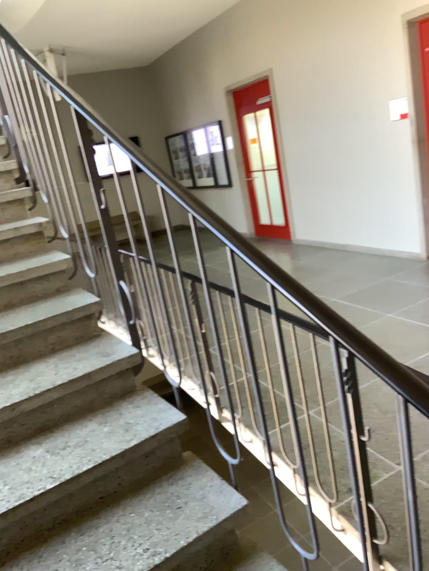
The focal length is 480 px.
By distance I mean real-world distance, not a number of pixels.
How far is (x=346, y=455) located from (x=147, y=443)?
0.80 metres

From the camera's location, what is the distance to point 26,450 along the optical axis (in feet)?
5.09

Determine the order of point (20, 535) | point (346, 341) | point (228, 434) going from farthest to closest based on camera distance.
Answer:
point (228, 434) > point (20, 535) > point (346, 341)

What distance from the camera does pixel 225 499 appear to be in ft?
4.56

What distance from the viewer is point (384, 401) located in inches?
103

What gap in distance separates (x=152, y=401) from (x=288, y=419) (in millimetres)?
577

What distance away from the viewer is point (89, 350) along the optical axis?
75.9 inches

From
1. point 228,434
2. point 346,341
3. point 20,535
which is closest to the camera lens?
point 346,341

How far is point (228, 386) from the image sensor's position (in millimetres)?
3189

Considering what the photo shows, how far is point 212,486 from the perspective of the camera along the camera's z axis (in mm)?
1458

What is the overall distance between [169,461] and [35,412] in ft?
1.61

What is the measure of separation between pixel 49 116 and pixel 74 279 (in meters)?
0.73

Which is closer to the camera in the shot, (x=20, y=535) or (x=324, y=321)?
(x=324, y=321)

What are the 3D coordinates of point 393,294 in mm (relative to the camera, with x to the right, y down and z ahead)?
(1623, 137, 4328)

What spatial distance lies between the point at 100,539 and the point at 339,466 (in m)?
1.05

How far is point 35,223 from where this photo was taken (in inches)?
98.0

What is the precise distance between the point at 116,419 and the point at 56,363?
1.20ft

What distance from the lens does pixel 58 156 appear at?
2.01m

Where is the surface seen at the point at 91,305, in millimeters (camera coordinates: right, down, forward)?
(-519, 112, 2041)

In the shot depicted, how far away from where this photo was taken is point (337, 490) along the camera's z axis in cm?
198

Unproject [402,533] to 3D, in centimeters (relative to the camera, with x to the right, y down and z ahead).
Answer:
(67, 91, 171)

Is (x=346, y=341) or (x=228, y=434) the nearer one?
(x=346, y=341)

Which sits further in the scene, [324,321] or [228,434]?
[228,434]
